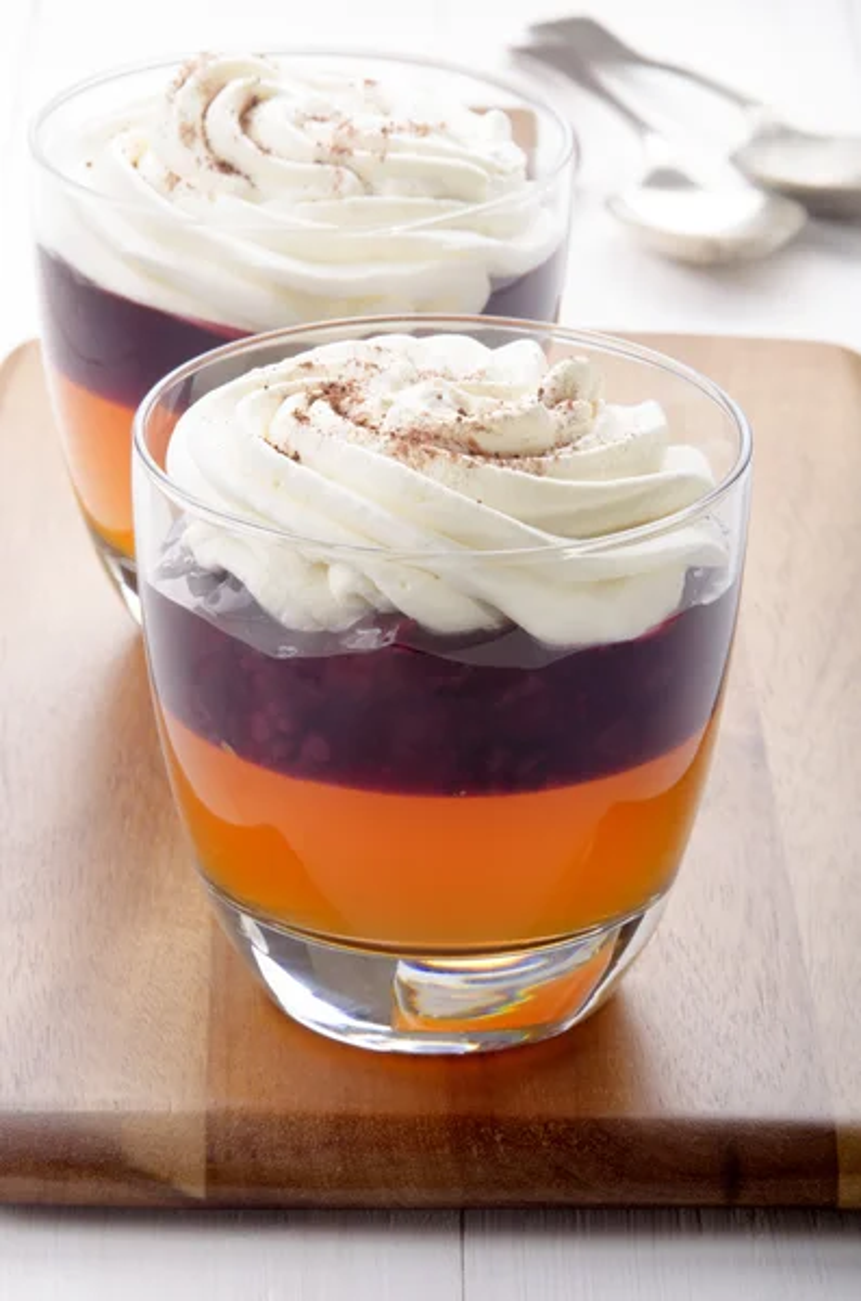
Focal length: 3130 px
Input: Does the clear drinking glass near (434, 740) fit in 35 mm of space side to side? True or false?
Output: False.
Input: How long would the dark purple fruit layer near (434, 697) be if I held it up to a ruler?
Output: Approx. 72 mm.
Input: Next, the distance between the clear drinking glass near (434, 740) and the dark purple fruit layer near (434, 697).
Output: Approx. 6 mm.
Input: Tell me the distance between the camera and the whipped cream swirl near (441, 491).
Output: Approx. 397 mm.
